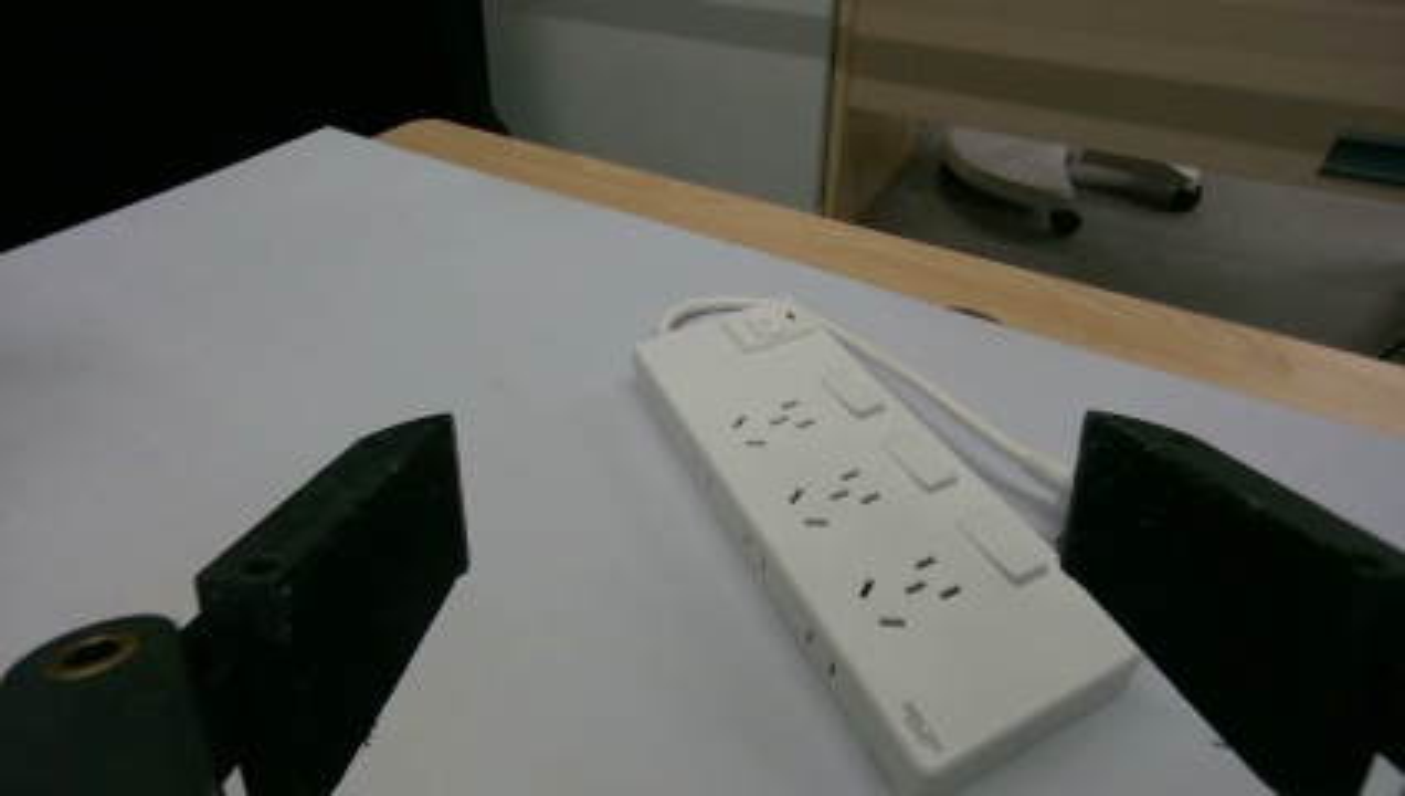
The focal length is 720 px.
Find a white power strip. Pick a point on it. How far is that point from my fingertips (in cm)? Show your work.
Where the fingertips would meet: pixel (758, 439), depth ≈ 11.2 cm
White power strip: pixel (962, 645), depth ≈ 21.7 cm
Forward = object depth − fingertip depth = 21.7 − 11.2 = 10.5 cm
Right of the fingertips ≈ 7.0 cm
Down from the fingertips ≈ 6.8 cm
Total distance = √(forward² + right² + down²) = √(10.5² + 7.0² + 6.8²) = 14.3 cm
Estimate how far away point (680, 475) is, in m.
0.30
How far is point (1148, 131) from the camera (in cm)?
123.6
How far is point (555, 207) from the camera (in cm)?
49.3
